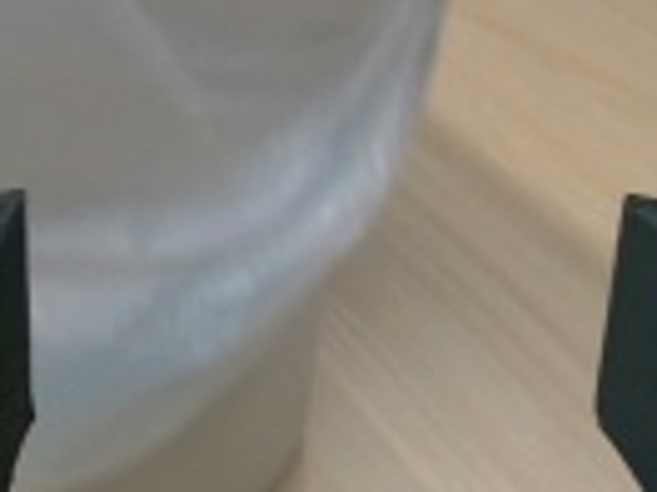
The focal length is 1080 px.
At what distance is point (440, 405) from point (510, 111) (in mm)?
166

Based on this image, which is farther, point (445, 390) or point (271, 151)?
point (445, 390)

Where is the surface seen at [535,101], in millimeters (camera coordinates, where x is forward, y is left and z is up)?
(486, -89, 64)

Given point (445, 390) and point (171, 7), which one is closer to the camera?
point (171, 7)

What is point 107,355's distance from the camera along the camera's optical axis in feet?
0.64

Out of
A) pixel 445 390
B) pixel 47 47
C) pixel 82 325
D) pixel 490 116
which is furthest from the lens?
pixel 490 116

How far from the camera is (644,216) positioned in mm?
99

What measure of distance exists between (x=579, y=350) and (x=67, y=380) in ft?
0.76

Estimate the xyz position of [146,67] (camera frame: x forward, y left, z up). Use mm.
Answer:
(172, 30, 29)

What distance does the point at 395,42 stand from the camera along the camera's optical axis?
207 millimetres

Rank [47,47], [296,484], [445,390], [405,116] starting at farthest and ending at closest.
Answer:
1. [445,390]
2. [296,484]
3. [405,116]
4. [47,47]

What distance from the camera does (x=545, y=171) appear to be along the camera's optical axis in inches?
17.82

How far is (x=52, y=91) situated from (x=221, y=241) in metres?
0.05

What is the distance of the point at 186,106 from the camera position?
182 millimetres

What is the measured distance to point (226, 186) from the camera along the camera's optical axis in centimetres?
19.8

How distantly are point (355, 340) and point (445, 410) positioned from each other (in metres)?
0.04

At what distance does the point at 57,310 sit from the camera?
0.19m

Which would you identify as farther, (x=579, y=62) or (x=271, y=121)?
(x=579, y=62)

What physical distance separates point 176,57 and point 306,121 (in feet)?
0.12

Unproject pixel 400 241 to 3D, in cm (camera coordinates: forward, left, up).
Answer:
(42.0, -2.6, 0.2)

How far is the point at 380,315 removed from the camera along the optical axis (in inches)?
15.43

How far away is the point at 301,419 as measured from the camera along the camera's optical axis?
0.34 metres
